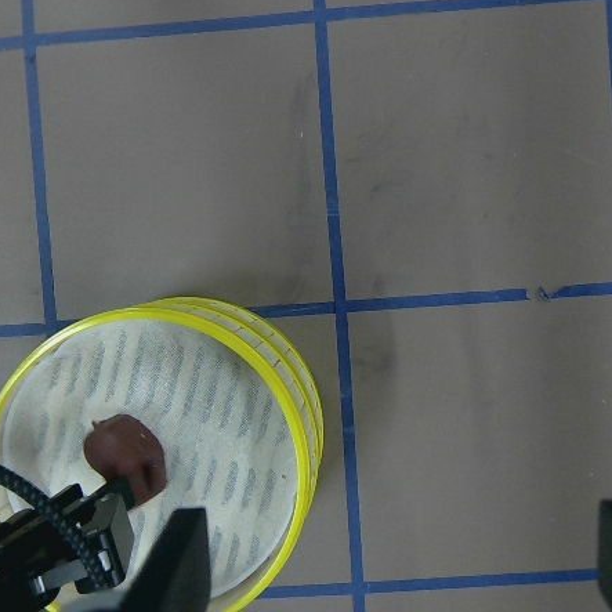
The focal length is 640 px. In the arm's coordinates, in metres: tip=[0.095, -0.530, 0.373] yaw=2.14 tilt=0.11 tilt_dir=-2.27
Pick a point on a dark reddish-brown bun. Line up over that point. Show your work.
Dark reddish-brown bun: at (129, 453)
Where the gripper would land: (383, 356)
Offset right in the image ≈ -0.168 m
Offset up in the image ≈ -0.049 m
Image right, in the arm's axes = (cos(yaw), sin(yaw)) = (cos(2.14), sin(2.14)) = (-0.539, 0.842)
Image up, in the arm's axes = (-sin(yaw), cos(yaw)) = (-0.842, -0.539)
Move = offset right · image right + offset up · image up = -0.168 · (-0.539, 0.842) + (-0.049) · (-0.842, -0.539) = (0.132, -0.115) m
Goal = tip + move = (0.095, -0.530) + (0.132, -0.115) = (0.227, -0.645) m
Distance to move = √(0.132² + (-0.115)²) = 0.175 m
Lined up before the move (within 0.02 m)? 0.175 ≥ 0.02, so no
